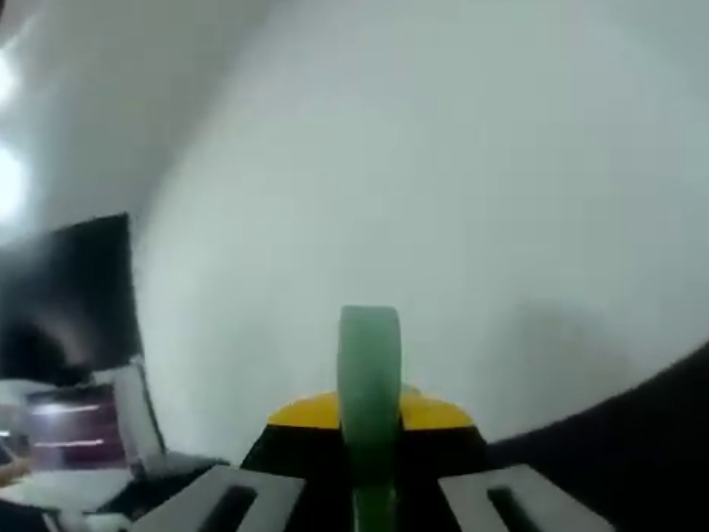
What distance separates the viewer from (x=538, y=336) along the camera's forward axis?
0.504 meters

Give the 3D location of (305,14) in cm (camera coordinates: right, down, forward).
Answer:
(-18.8, -90.1, 89.3)

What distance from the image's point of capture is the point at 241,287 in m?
1.068

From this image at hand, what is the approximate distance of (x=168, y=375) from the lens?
67.13 inches

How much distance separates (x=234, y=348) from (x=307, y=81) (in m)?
0.958

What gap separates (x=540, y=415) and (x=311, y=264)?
2.150ft

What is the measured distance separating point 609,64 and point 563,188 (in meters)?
0.282

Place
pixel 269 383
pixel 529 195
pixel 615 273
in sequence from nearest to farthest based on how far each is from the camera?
1. pixel 615 273
2. pixel 529 195
3. pixel 269 383

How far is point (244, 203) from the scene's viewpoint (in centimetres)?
105.7

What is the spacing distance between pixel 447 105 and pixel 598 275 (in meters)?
0.452

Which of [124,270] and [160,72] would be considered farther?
[160,72]

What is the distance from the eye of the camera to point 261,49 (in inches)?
41.33

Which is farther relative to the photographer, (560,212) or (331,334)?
(331,334)

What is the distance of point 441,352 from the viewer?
628 millimetres

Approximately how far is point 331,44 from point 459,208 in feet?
2.157

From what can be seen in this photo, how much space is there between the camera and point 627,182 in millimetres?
388

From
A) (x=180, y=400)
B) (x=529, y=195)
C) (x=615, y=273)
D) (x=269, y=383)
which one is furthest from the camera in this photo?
(x=180, y=400)

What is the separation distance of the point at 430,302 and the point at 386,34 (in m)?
0.692

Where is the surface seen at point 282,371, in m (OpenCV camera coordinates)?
(-0.221, 0.326, 0.943)

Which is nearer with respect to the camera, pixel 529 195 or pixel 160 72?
pixel 529 195

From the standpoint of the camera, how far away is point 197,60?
3.720 ft

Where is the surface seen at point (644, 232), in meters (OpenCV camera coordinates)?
(0.483, -0.047, 0.374)

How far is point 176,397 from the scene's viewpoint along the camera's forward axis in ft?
5.428
